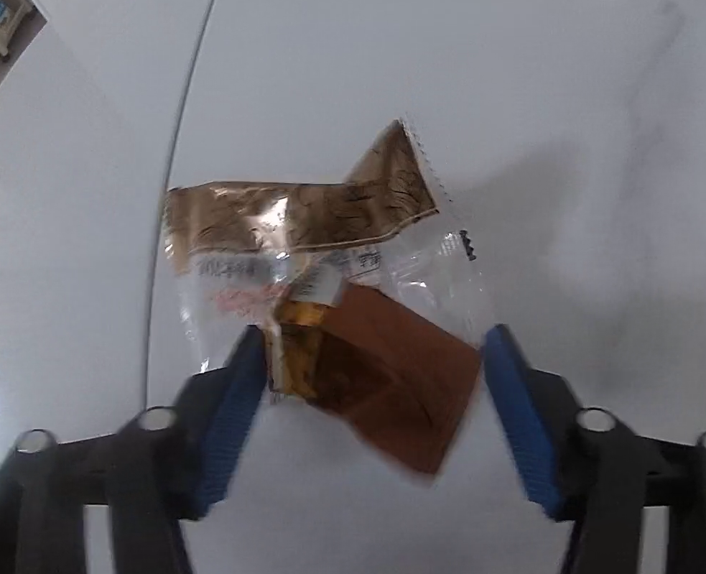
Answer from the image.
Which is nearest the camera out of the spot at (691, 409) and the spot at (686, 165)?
the spot at (691, 409)

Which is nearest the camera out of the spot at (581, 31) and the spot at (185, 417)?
the spot at (185, 417)

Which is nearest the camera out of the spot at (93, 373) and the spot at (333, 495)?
the spot at (333, 495)

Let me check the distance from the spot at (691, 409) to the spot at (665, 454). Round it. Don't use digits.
eleven centimetres

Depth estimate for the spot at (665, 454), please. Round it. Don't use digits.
seven centimetres

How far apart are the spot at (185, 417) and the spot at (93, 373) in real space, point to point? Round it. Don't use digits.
fourteen centimetres

